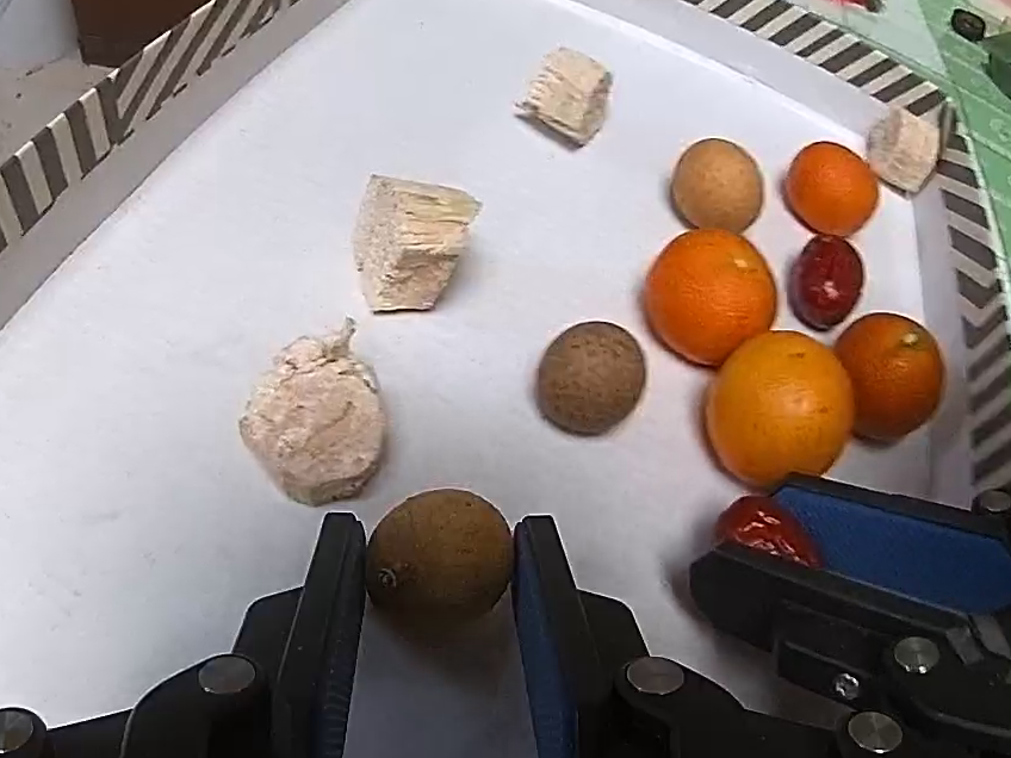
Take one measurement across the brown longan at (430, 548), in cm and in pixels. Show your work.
Physical size ≈ 2.3 cm
Opposite edges: (401, 501), (477, 623)
Size in the image = √((477 − 401)² + (623 − 501)²) = 144 px
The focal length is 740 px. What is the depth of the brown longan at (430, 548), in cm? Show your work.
Depth = focal length × physical size / size in the image = 740 × 2.3 / 144 = 11.8 cm
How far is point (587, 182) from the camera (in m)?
0.20
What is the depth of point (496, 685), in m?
0.12
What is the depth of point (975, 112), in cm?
29.1
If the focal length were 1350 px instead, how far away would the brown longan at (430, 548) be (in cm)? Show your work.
Depth = focal length × physical size / size in the image = 1350 × 2.3 / 144 = 21.6 cm
